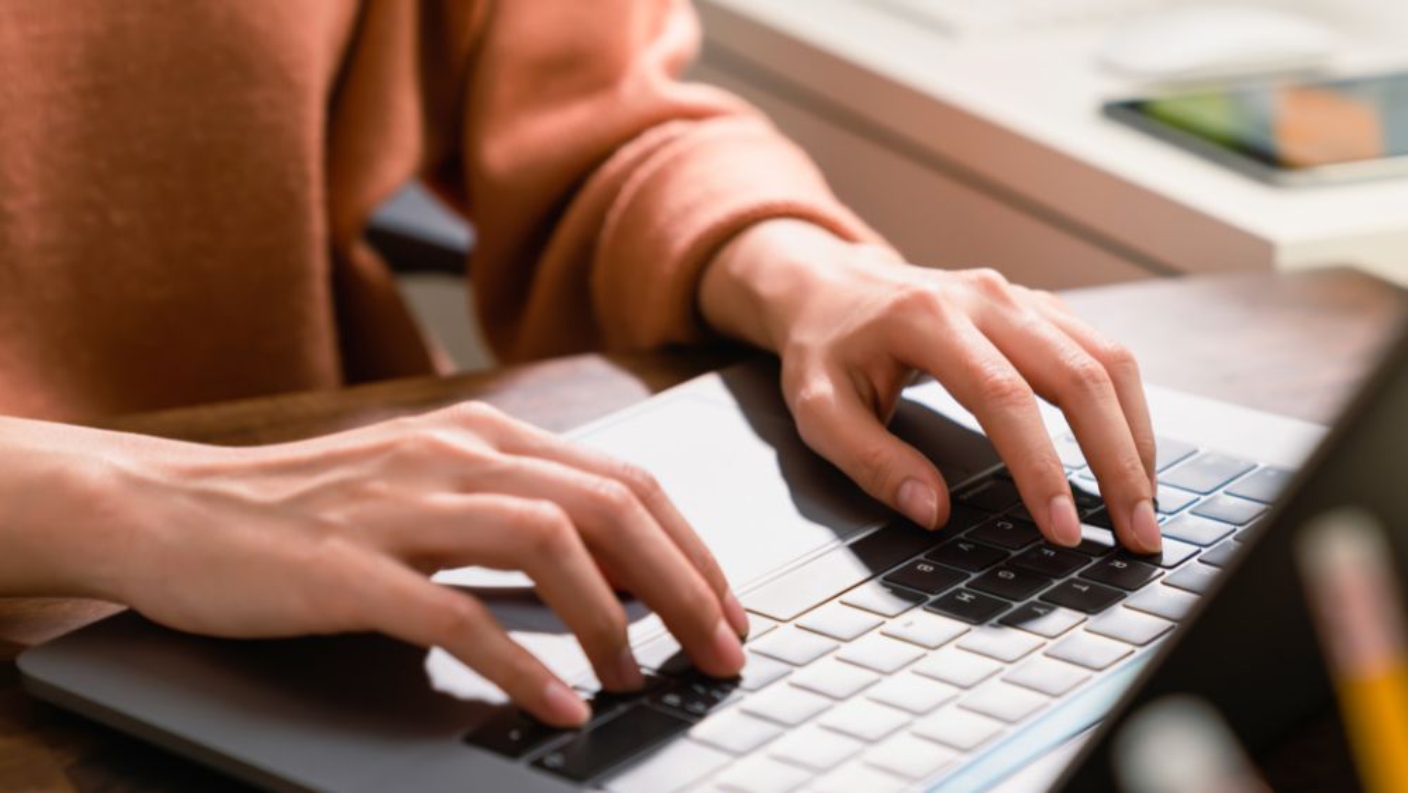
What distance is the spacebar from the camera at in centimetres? Its depth is about 81.9 centimetres.
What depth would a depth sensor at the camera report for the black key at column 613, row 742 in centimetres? Approximately 72.2 centimetres.
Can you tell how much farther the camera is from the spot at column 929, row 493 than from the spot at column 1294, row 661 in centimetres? 22.1 centimetres behind.
